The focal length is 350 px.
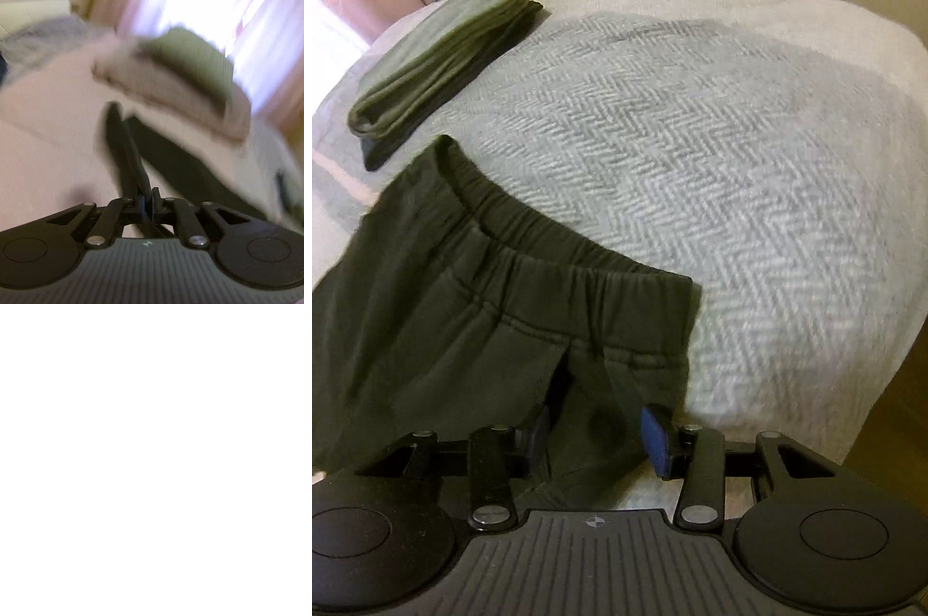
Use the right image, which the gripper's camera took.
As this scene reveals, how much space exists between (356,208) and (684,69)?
430 mm

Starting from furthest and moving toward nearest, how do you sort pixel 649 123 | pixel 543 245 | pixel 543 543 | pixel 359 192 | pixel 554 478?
pixel 359 192, pixel 649 123, pixel 543 245, pixel 554 478, pixel 543 543

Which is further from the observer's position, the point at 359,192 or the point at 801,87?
the point at 359,192

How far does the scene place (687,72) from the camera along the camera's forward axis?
0.245 meters

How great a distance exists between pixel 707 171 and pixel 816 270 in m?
0.093

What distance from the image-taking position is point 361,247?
23.5 centimetres

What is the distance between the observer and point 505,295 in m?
0.186

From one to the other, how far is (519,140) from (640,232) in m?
0.162

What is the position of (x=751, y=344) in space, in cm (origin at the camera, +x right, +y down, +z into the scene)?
(6.8, 1.8, 17.2)

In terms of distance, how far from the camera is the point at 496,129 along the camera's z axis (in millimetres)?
306

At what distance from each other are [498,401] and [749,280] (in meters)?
0.147

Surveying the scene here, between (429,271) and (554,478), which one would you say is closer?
(554,478)

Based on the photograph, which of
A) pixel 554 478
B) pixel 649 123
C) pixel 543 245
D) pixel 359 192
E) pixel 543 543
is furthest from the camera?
pixel 359 192

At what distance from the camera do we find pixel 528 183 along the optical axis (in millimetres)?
266

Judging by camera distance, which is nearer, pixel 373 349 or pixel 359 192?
pixel 373 349

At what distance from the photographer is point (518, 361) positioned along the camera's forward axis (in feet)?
0.566

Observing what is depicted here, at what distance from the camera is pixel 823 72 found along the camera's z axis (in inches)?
8.26

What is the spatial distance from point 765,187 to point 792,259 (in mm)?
50

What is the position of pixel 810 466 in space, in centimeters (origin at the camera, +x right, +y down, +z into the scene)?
(4.9, 3.9, 7.4)

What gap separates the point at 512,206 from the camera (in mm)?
212

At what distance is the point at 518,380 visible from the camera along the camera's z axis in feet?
0.552

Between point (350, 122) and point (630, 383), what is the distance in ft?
1.510

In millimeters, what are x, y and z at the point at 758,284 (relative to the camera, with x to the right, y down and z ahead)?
(75, -13, 181)
